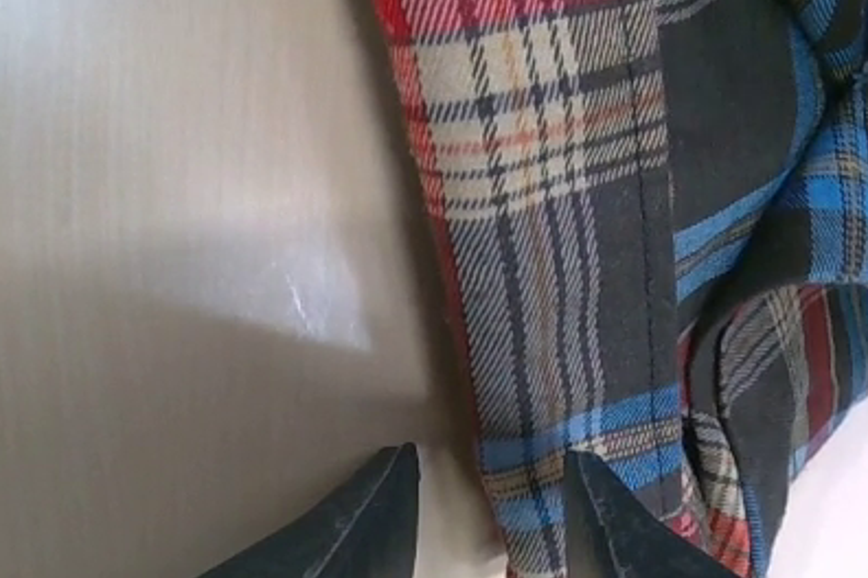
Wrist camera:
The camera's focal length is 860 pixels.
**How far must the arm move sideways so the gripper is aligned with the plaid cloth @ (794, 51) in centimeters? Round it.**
right by 6

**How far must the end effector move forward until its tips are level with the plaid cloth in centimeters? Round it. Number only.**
8

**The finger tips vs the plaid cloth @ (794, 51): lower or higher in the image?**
lower

